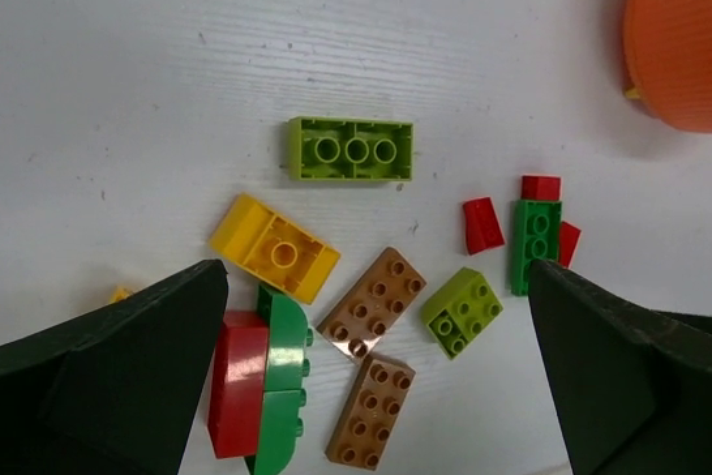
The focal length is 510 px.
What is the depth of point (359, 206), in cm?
29.1
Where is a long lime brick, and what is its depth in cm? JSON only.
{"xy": [351, 148], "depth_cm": 27.6}
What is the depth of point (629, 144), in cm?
38.4
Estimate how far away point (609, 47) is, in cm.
36.7
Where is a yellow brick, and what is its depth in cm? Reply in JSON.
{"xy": [275, 247], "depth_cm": 25.1}
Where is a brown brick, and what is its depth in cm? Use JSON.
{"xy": [374, 302], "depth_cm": 29.2}
